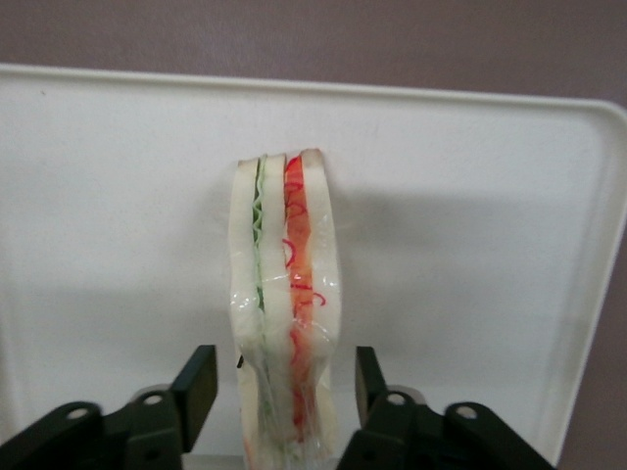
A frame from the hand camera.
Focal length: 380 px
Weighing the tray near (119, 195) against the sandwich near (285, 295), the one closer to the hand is the sandwich.
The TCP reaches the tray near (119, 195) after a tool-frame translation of 10.0 cm to the left, 6.8 cm up and 6.4 cm forward.
